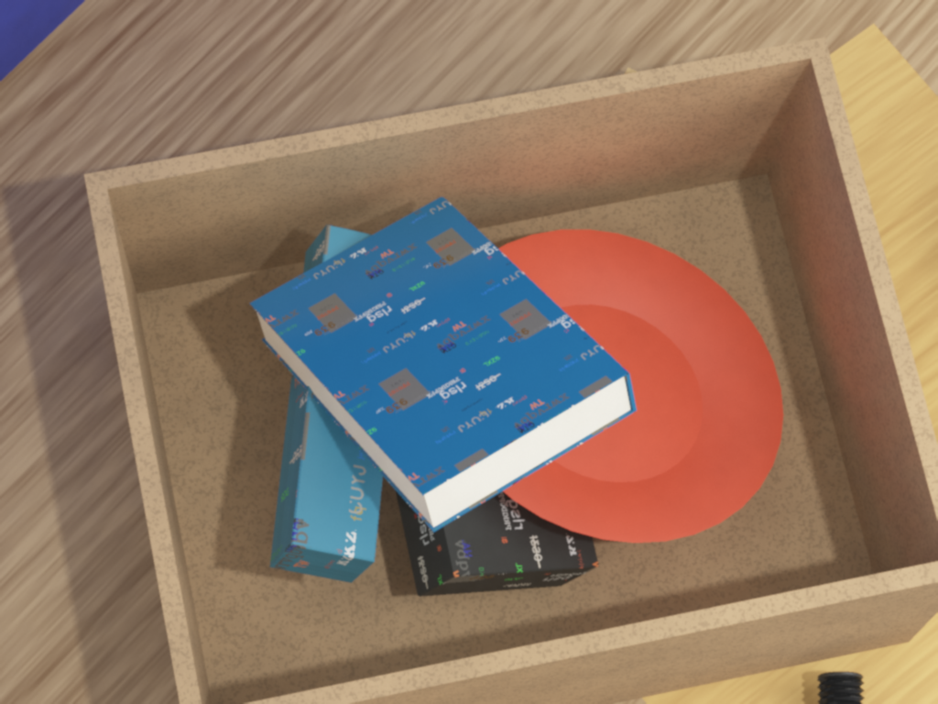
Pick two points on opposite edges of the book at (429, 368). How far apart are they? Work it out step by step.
Physical size ≈ 12.5 cm
Endpoints: (351, 439), (529, 279)
Size in pixels = √((529 - 351)² + (439 - 279)²) = 239 px
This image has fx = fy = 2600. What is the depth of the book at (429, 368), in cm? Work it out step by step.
Distance from the camera = focal length × physical size / size in pixels = 2600 × 12.5 / 239 = 136.0 cm
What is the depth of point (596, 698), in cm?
141.9
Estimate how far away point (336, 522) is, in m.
1.337
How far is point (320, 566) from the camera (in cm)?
135.1
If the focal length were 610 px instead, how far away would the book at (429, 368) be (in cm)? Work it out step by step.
Distance from the camera = focal length × physical size / size in pixels = 610 × 12.5 / 239 = 31.9 cm
